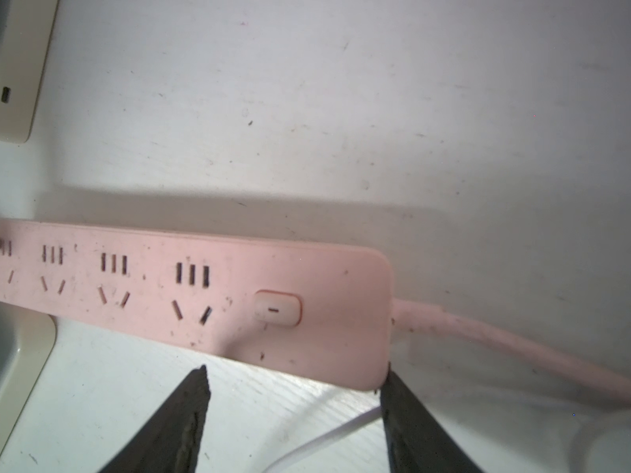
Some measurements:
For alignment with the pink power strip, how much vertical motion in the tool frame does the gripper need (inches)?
up: 1.0 inches

